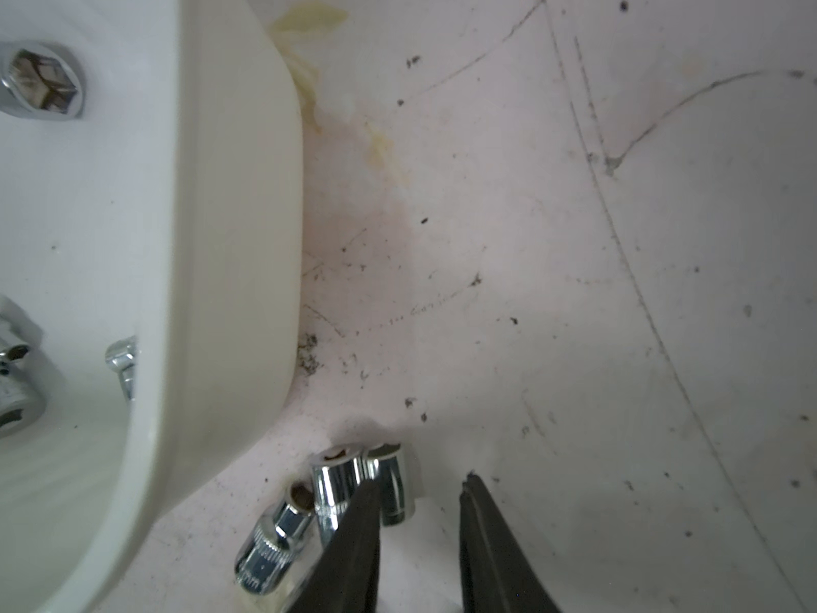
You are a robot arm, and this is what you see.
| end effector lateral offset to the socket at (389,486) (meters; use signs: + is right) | -0.009 |
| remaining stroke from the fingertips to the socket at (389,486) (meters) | 0.006 |
